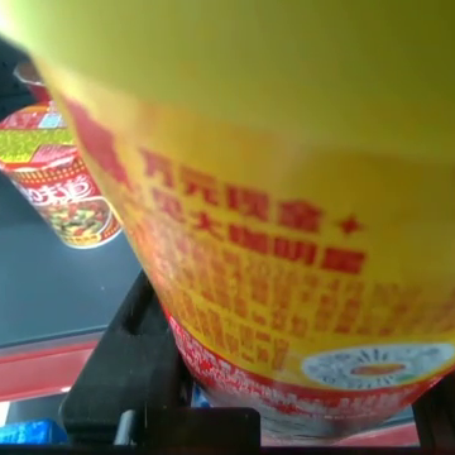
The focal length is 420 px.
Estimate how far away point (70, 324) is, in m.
0.322
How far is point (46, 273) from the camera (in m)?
0.355
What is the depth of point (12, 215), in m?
0.403
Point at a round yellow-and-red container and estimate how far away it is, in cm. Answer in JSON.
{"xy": [29, 147], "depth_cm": 29.9}
